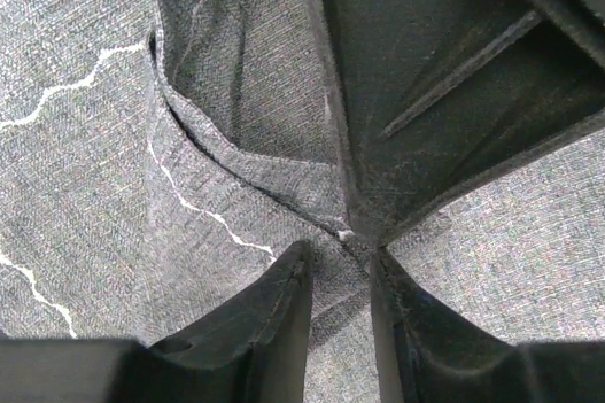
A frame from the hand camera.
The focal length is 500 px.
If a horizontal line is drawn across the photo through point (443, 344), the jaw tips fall above it.
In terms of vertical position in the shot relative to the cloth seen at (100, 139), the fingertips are further down.
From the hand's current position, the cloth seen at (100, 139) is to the left.
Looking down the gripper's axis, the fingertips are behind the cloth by 1.7 inches.
